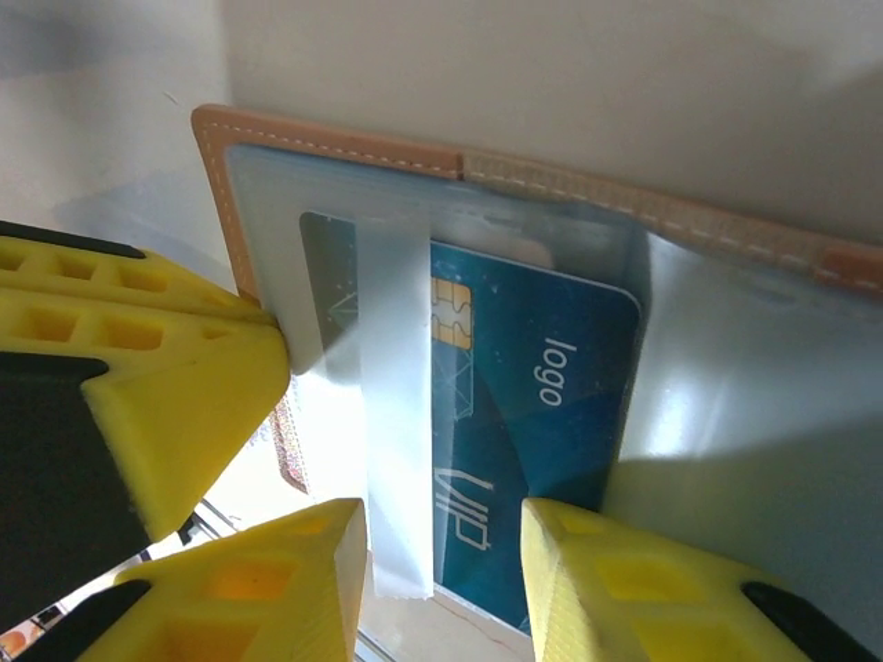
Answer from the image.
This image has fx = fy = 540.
Pointing the TCP at the blue plastic credit card near (x=531, y=414) means moving it in the image up.
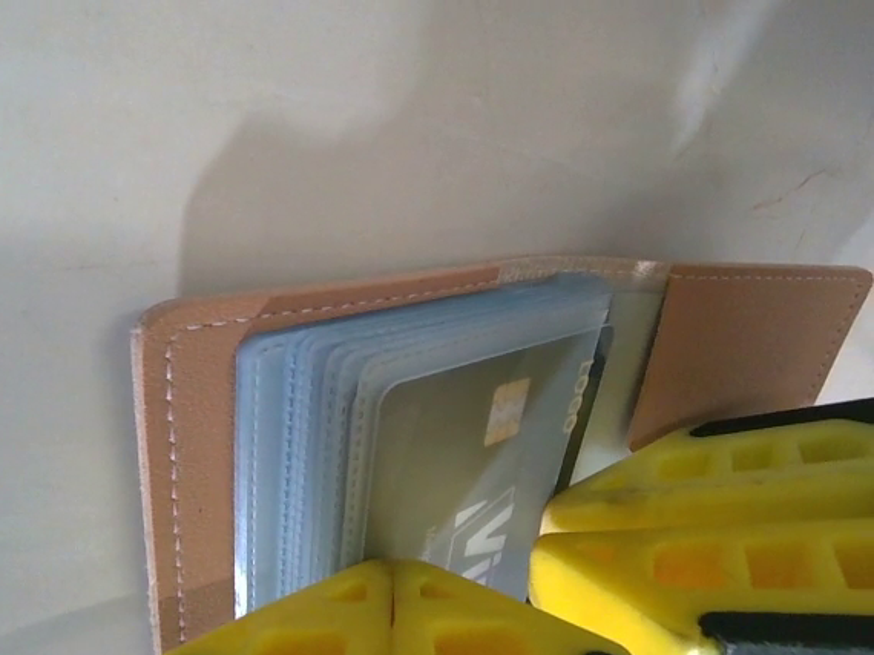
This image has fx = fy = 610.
Pointing the TCP at the dark credit card near (x=483, y=445) means moving it in the image up.
